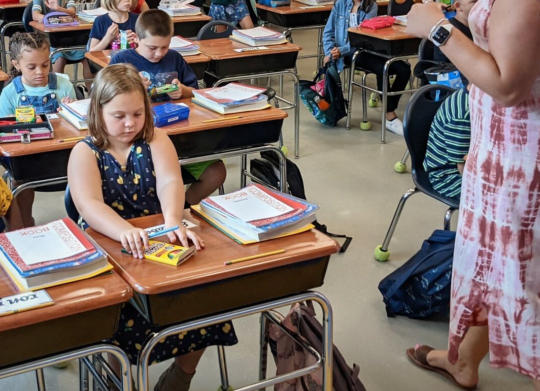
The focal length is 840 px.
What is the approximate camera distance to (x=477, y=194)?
2.35 m

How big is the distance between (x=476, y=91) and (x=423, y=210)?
2.30m

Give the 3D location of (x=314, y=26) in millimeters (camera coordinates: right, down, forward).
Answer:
(360, -1362, 6690)

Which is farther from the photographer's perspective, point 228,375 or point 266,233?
point 228,375

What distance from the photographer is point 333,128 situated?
5.99 metres

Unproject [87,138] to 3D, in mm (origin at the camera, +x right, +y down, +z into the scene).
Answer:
(-572, -177, 2580)

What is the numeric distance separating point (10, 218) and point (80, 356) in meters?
0.80

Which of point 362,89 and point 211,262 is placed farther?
point 362,89

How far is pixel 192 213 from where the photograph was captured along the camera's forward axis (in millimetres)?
2438

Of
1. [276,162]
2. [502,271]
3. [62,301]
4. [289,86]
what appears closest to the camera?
[62,301]

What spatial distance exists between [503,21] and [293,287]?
872 mm

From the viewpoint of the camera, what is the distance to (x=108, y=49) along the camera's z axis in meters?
4.95

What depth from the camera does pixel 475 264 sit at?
7.88 feet

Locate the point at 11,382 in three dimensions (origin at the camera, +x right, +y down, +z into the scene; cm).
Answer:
(-90, 65, 291)

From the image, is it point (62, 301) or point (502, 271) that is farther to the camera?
point (502, 271)

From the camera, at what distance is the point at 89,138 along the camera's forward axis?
8.50 ft

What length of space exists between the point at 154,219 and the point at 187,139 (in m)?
1.14

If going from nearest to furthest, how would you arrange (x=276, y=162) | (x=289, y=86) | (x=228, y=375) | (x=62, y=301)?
(x=62, y=301) → (x=228, y=375) → (x=276, y=162) → (x=289, y=86)

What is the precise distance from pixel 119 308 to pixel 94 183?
0.56 metres

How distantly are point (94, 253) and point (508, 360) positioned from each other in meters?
1.19

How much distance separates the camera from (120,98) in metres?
2.54

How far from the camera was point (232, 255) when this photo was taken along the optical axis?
7.06 ft

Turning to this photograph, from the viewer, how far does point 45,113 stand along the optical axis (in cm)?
352
